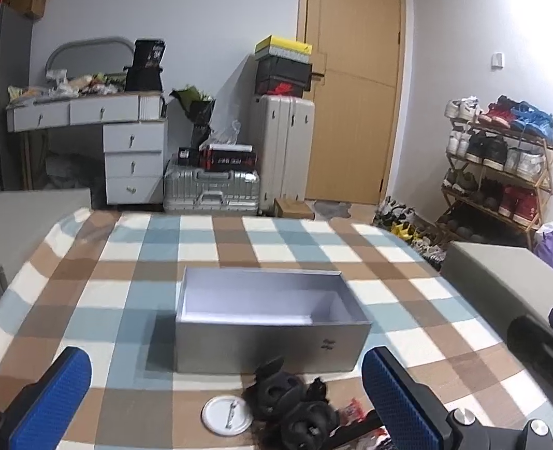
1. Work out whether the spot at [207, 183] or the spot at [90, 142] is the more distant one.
The spot at [90, 142].
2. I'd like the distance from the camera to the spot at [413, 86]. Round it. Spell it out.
Two hundred twenty-nine centimetres.
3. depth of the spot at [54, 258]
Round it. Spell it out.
Forty centimetres.
